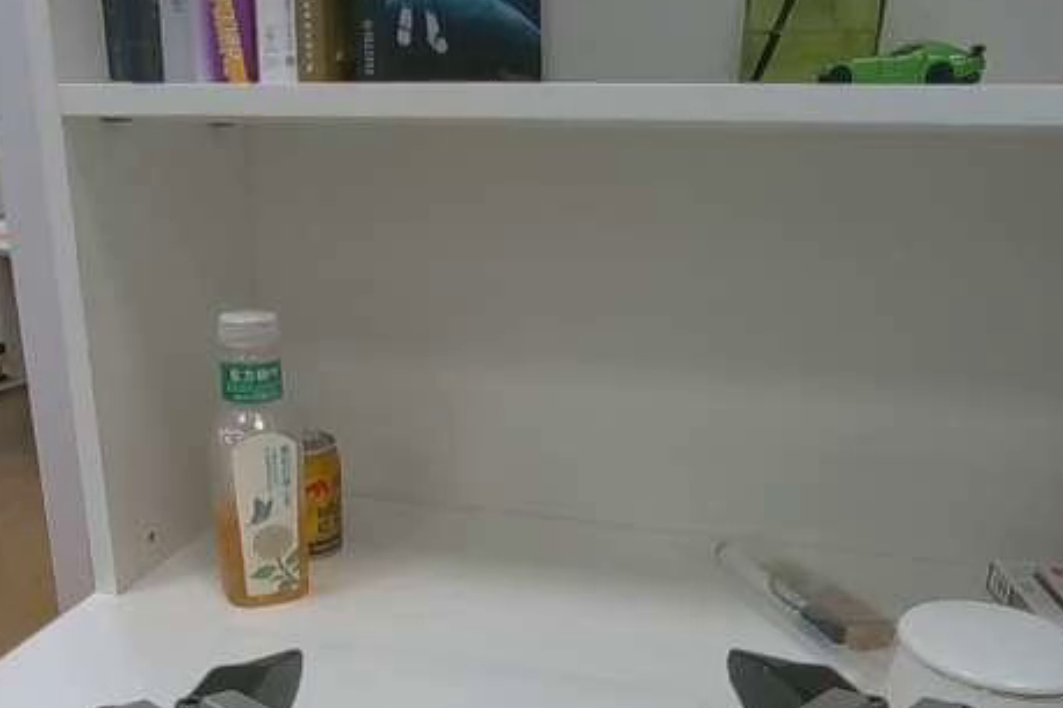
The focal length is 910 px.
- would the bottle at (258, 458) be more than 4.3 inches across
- no
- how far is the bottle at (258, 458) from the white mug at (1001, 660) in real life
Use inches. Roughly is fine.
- 17 inches
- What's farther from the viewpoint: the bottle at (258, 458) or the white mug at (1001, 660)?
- the bottle
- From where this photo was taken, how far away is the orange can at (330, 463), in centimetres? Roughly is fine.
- 70 centimetres
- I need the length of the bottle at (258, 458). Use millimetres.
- 203 millimetres
